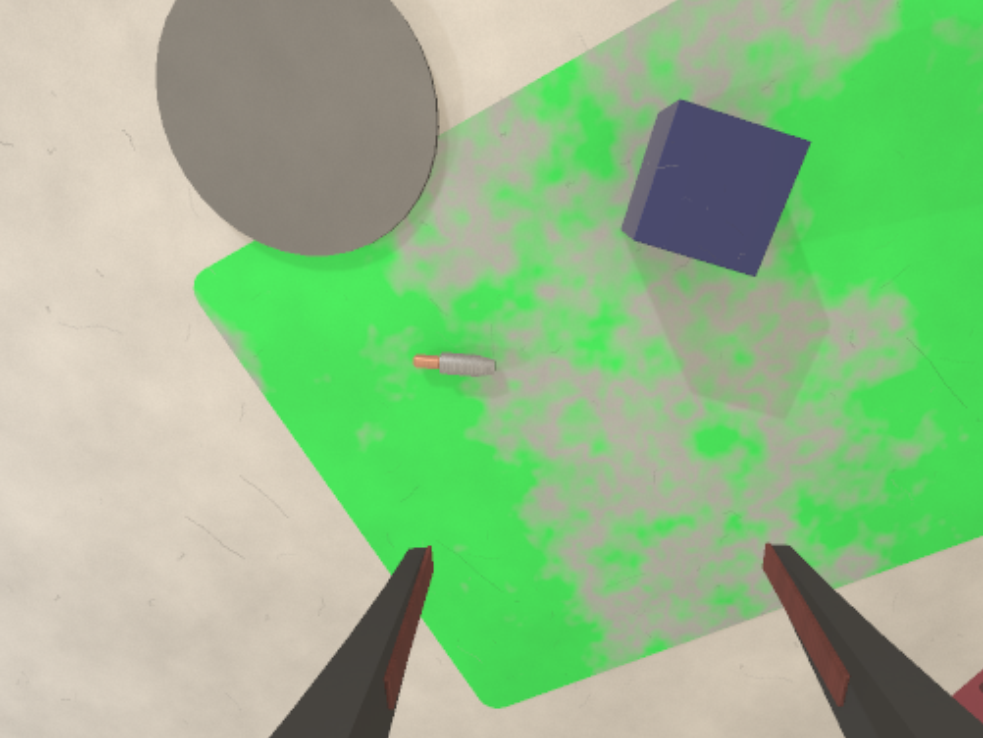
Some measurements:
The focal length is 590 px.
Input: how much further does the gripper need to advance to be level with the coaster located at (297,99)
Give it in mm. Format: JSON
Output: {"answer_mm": 119}
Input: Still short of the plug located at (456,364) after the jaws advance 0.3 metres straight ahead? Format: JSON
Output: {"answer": false}
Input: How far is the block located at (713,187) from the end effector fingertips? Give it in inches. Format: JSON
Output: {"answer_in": 4.6}
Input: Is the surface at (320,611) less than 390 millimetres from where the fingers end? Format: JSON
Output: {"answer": true}
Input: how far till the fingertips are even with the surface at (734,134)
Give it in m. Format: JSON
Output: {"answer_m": 0.080}
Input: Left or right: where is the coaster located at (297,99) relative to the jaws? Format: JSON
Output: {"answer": "left"}
